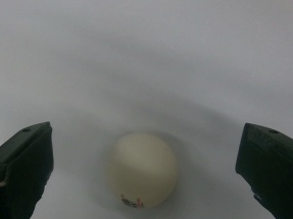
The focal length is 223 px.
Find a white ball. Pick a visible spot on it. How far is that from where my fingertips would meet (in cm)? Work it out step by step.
Where the fingertips would meet: at (139, 134), depth ≈ 11.2 cm
White ball: at (141, 170), depth ≈ 10.8 cm
Forward = object depth - fingertip depth = 10.8 - 11.2 = -0.4 cm
Right of the fingertips ≈ 0.1 cm
Down from the fingertips ≈ 1.7 cm
Total distance = √(forward² + right² + down²) = √((-0.4)² + 0.1² + 1.7²) = 1.7 cm
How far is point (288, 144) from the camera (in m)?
0.071
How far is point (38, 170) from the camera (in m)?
0.078
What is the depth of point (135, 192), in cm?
10.8
